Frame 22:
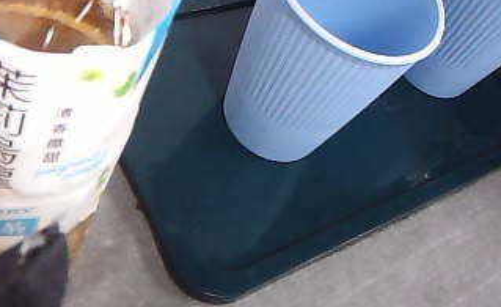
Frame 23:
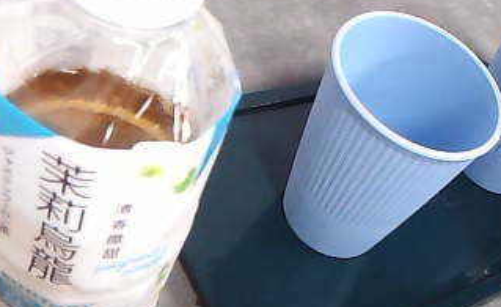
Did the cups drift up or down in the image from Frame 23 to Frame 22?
up
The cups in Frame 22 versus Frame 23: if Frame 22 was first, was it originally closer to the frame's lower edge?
no
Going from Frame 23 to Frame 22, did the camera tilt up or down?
down
